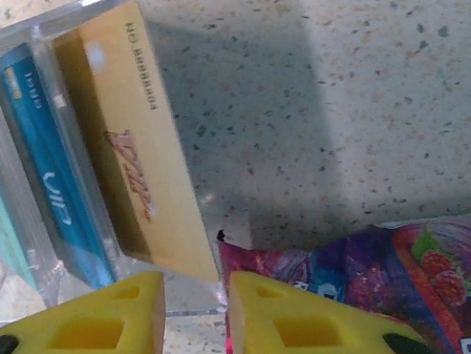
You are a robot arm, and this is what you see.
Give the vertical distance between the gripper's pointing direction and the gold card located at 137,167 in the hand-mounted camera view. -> Looks like 0.6cm up.
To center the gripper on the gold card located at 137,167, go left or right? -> Left, judging by the image.
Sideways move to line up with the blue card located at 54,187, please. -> For the blue card located at 54,187: 5.1cm left.
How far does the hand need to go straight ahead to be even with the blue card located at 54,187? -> That'd be 5.6cm.
